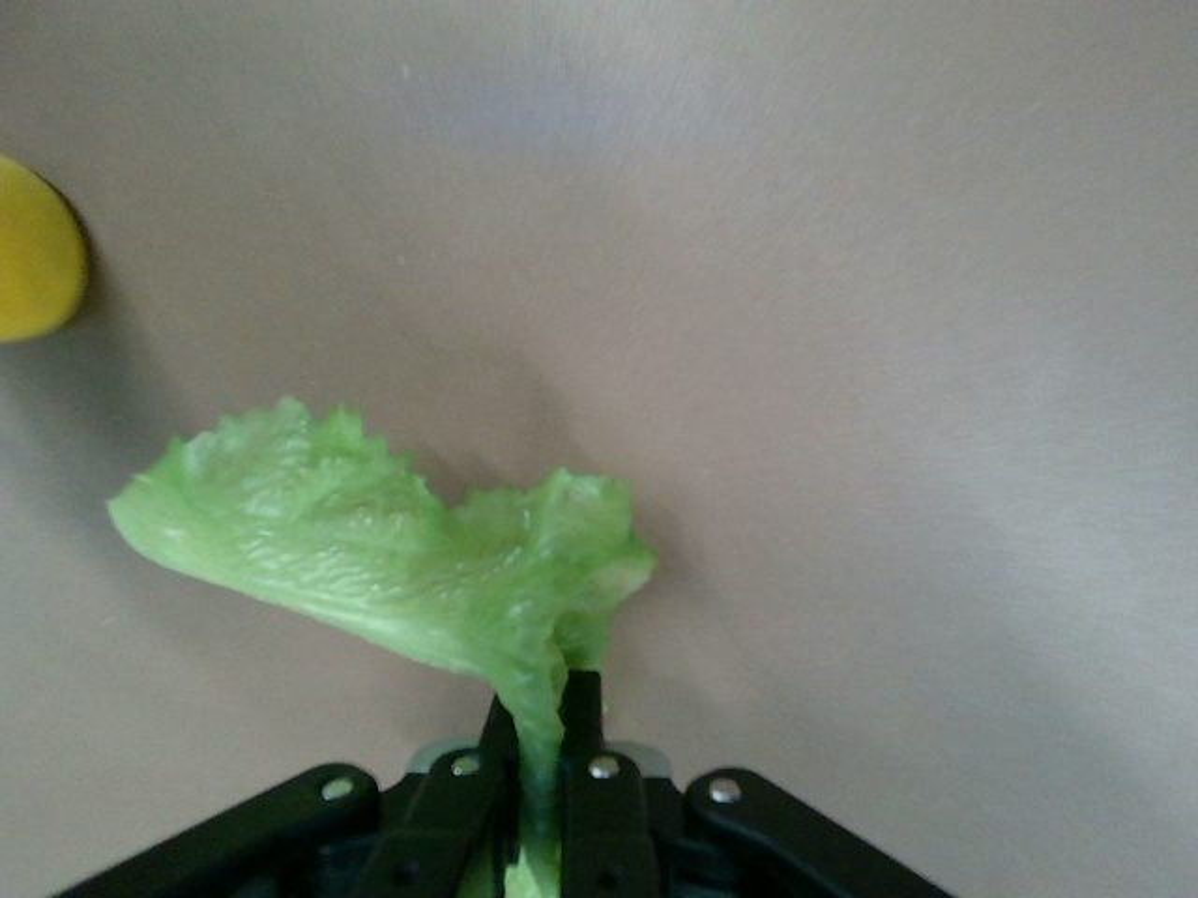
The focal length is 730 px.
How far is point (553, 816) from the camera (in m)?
0.12
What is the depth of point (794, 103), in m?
0.15
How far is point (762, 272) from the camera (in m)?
0.16
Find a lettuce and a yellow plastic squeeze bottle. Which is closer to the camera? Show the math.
Lettuce: pixel (285, 506), depth: about 12.0 cm
Yellow plastic squeeze bottle: pixel (43, 251), depth: about 17.3 cm
Comparison: 12.0 < 17.3
Closer: lettuce
